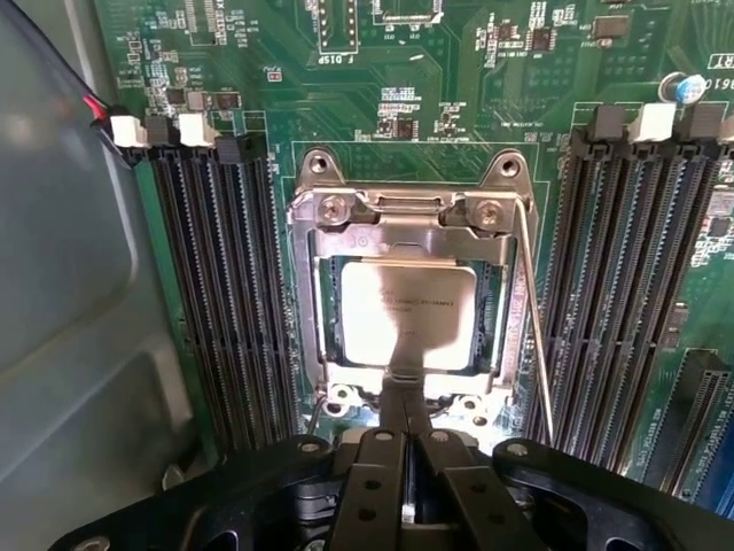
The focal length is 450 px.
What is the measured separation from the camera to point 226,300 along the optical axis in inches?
6.45

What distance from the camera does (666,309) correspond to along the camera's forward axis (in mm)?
139

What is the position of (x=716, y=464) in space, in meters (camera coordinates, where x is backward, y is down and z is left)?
(-0.163, 0.067, -0.128)

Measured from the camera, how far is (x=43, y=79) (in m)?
0.116

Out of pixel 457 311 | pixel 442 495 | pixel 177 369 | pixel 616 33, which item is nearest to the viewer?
pixel 442 495

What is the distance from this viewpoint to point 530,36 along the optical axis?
0.115 meters

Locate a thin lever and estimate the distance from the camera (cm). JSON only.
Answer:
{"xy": [538, 346], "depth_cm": 14.6}

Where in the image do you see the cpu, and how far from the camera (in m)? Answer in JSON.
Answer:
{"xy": [408, 310], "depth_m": 0.147}

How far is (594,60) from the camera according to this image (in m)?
0.115

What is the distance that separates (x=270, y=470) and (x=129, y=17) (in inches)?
5.10

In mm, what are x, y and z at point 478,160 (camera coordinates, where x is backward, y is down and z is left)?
(-131, -35, -33)

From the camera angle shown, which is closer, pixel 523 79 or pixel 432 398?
pixel 523 79

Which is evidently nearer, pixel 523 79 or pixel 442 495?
pixel 442 495

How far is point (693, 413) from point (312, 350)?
0.130m

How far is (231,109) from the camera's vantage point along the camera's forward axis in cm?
13.5

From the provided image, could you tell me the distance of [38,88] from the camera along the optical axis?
0.378 feet

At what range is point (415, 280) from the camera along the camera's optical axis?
14.2 cm

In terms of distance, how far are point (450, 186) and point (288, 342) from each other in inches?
3.25

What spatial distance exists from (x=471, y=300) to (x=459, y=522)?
76 mm
